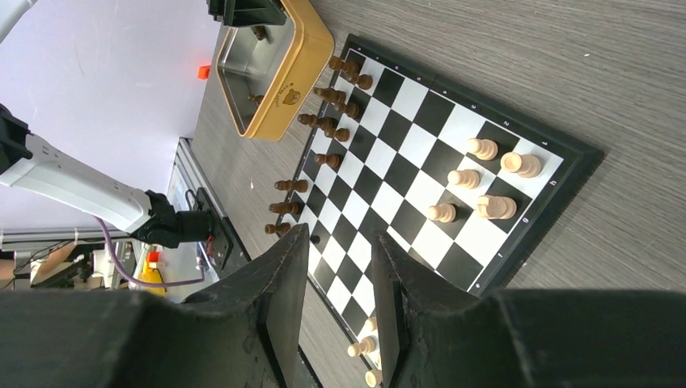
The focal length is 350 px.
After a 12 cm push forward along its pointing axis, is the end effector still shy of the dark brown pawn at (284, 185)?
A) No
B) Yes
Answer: B
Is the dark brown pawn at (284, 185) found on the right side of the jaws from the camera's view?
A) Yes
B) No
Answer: B
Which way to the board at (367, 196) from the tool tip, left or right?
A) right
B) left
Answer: A
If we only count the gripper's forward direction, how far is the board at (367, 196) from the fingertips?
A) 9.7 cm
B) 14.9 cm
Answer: B
